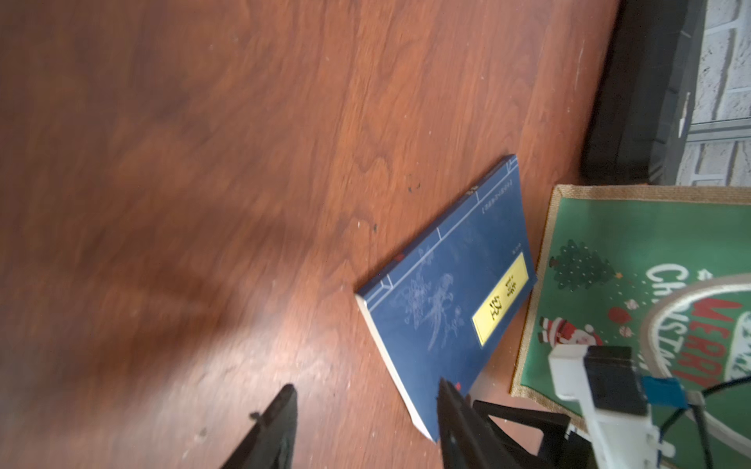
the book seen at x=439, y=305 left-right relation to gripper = Right
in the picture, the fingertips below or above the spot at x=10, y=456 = Above
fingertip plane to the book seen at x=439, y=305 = 8.4 cm
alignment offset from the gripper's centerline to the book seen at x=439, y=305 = Right: 4.8 cm, down: 3.5 cm
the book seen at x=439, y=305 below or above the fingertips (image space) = Above
